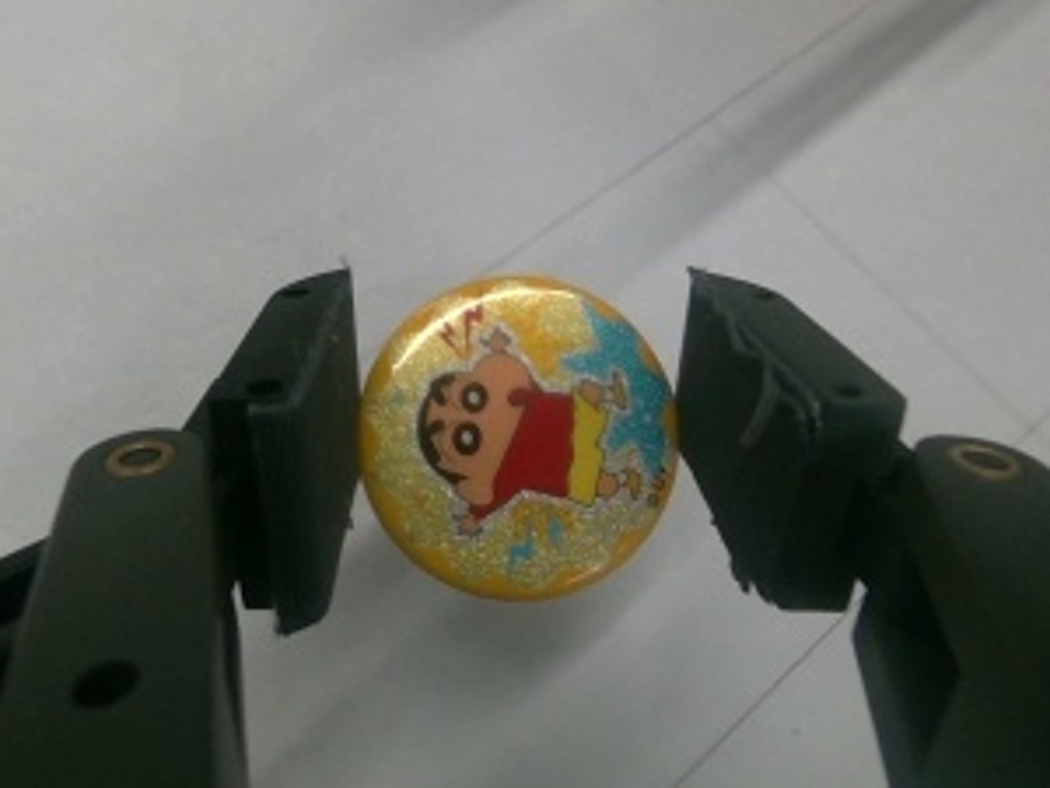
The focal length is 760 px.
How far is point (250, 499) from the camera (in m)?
0.082
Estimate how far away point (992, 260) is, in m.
0.162
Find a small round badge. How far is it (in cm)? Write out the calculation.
Pixel: (516, 404)
Edge pixels: (519, 278), (519, 597)
Size in the image = 597 − 278 = 319 px
Actual size ≈ 4.0 cm
Distance from the camera = focal length × actual size ÷ size in the image = 760 × 4.0 ÷ 319 = 9.5 cm
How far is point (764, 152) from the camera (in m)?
0.168
